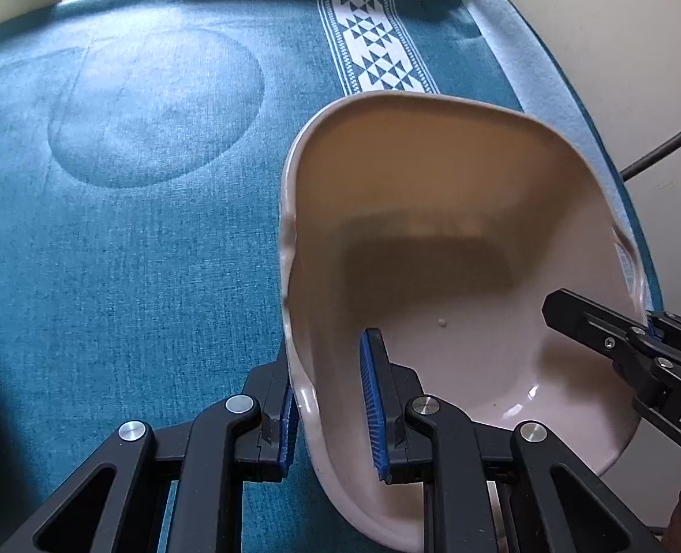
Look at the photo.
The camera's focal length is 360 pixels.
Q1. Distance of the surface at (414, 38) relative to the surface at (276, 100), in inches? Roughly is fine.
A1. 5 in

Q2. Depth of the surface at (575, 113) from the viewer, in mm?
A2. 177 mm

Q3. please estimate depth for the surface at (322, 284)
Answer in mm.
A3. 140 mm

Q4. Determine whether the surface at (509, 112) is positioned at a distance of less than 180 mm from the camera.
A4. Yes

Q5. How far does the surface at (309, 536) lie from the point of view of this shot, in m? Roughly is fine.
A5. 0.11 m

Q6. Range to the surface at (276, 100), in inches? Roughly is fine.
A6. 7 in

